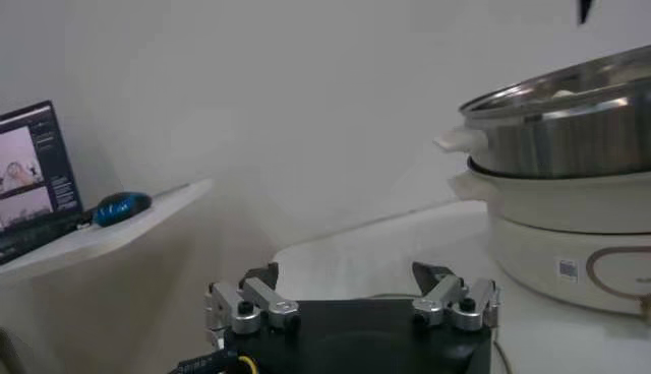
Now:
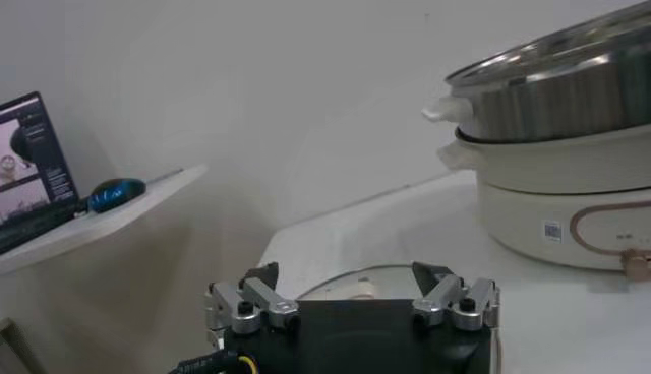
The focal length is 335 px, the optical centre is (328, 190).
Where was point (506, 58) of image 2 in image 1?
[519, 90]
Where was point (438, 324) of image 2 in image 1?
on the gripper
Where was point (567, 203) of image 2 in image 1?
[583, 242]
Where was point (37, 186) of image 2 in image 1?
[41, 194]
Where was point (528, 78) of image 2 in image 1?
[545, 115]
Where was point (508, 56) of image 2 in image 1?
[521, 88]
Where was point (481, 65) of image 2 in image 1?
[495, 96]
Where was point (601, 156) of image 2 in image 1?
[621, 197]
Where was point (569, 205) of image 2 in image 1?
[585, 245]
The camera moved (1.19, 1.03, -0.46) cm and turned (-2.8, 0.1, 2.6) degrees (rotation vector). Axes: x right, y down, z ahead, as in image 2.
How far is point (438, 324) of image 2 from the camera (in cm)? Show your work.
In image 1: it moves with the camera, so can't triangulate
Estimated depth ≈ 15.0 cm
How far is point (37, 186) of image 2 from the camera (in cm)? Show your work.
In image 1: (41, 194)
Lens distortion: small
With the camera's turn undone = (41, 194) rotated by (2.8, -0.1, -2.6) degrees = (40, 191)
Disparity in y = 191 - 186 = 5 px, too small to triangulate
Estimated depth ≈ 68.7 cm
